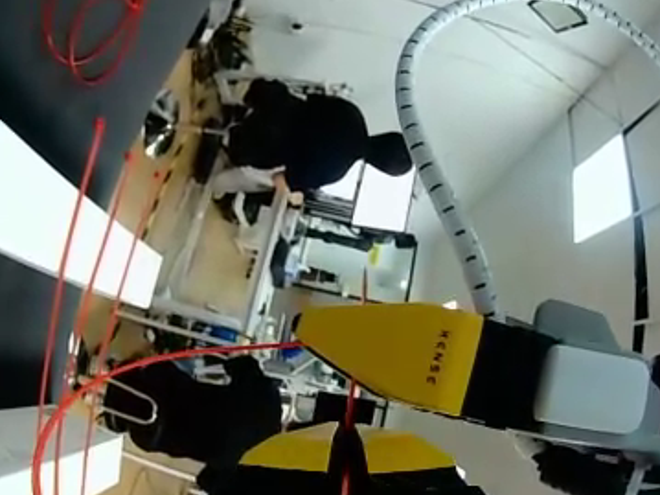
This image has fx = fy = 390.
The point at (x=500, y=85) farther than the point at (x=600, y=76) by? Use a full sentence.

In this image, the point at (x=500, y=85) is behind the point at (x=600, y=76) by roughly 0.50 m.

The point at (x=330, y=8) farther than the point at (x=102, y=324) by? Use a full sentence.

In this image, the point at (x=330, y=8) is behind the point at (x=102, y=324) by roughly 0.60 m.

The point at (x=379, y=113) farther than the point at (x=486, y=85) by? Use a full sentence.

In this image, the point at (x=379, y=113) is behind the point at (x=486, y=85) by roughly 0.69 m.

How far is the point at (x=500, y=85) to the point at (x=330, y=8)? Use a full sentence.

Going straight from the point at (x=500, y=85) to the point at (x=330, y=8) covers 1.42 m.

